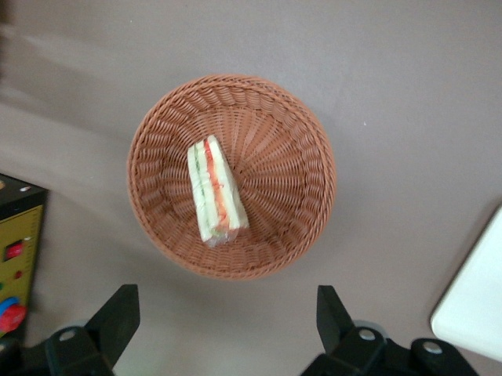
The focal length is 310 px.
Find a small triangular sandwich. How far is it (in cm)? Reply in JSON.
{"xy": [222, 215], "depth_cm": 37.4}
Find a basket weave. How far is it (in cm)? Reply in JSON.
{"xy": [274, 142], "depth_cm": 44.9}
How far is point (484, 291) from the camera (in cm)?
49.5
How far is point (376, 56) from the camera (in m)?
0.423
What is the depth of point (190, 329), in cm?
55.1
